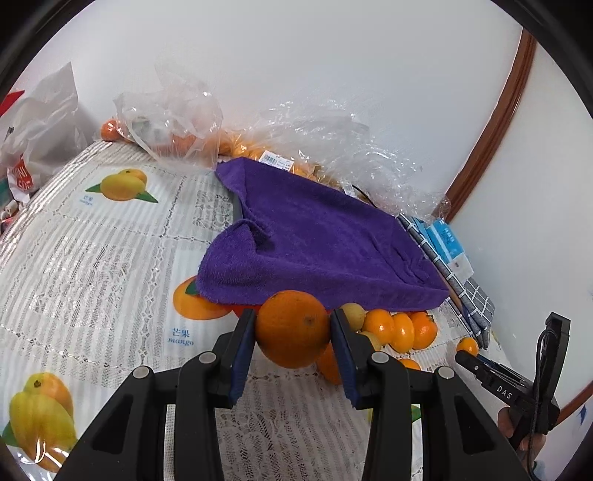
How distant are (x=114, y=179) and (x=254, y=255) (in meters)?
0.198

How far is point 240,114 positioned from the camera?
1.256ft

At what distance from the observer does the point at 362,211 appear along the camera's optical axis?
40.1 cm

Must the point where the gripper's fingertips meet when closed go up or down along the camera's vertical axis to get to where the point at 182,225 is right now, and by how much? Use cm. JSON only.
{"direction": "up", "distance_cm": 6.4}

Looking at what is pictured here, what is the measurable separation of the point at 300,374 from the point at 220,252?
10.3 cm

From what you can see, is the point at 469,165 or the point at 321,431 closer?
the point at 321,431

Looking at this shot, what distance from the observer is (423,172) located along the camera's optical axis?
588 mm

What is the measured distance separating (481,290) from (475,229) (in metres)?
0.265

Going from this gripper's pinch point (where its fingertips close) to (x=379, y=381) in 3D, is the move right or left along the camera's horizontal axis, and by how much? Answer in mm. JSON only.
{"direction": "right", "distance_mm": 30}

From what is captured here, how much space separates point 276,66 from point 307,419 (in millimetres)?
527

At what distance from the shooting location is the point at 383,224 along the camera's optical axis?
16.31 inches

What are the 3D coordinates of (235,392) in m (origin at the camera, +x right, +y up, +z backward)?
(-0.020, -0.048, -0.069)

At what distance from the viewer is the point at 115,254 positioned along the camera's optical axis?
0.457 ft

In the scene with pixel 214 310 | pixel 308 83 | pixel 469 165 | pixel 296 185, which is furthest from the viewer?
pixel 469 165

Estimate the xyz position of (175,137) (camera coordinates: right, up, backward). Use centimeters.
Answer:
(-15.8, 16.1, -24.7)

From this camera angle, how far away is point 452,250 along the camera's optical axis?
1.363 ft

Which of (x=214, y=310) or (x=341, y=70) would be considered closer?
(x=214, y=310)

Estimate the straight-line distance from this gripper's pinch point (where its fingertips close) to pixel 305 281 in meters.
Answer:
0.049

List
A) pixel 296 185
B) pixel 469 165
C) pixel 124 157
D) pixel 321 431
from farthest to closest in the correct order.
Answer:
pixel 469 165, pixel 296 185, pixel 124 157, pixel 321 431

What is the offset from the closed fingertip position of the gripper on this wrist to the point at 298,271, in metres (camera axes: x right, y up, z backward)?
(0.005, 0.023, -0.040)

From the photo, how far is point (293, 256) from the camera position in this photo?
234 millimetres

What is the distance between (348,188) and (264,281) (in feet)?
1.109

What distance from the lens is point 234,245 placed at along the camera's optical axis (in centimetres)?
16.0

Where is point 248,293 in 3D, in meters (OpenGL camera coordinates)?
(-0.032, -0.027, -0.164)

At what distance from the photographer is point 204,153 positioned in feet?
0.868

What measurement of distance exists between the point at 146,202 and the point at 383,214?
15.73 inches
